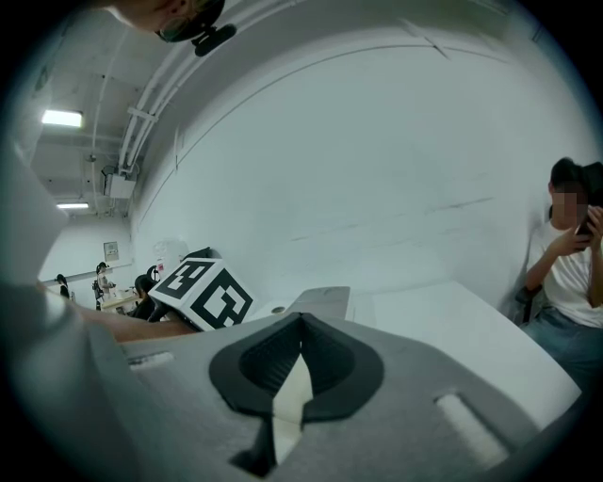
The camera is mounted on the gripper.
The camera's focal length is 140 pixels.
<question>From this vantage point, how far off is the spot at <358, 184>? (in centimetres) Reply in plain English.</question>
<answer>The estimated depth of the spot at <358, 184> from the camera is 57.8 cm.</answer>
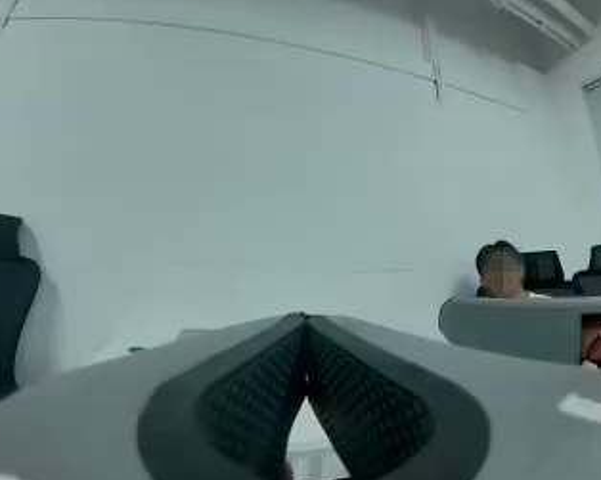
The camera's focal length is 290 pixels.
<question>From this vantage point, how far off is the spot at <393, 121>? (in centimetres) Reply in plain English.</question>
<answer>The estimated depth of the spot at <393, 121> from the camera is 140.1 cm.</answer>
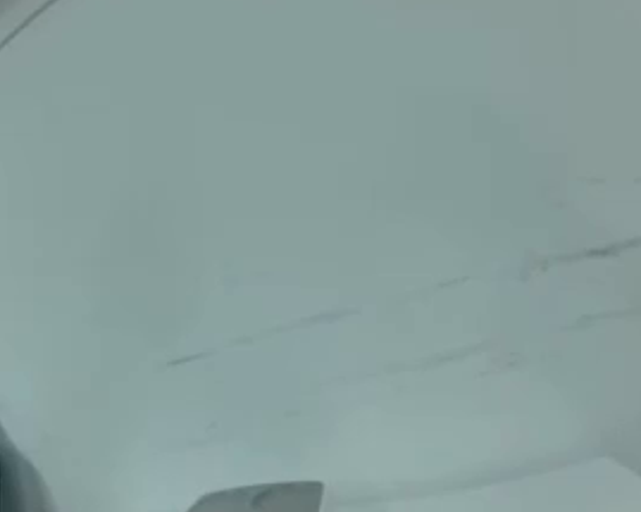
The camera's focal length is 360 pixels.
<question>From this vantage point, how far off is the spot at <210, 196>? (in centimetres) Reply in plain English.</question>
<answer>The estimated depth of the spot at <210, 196> from the camera is 66.3 cm.</answer>
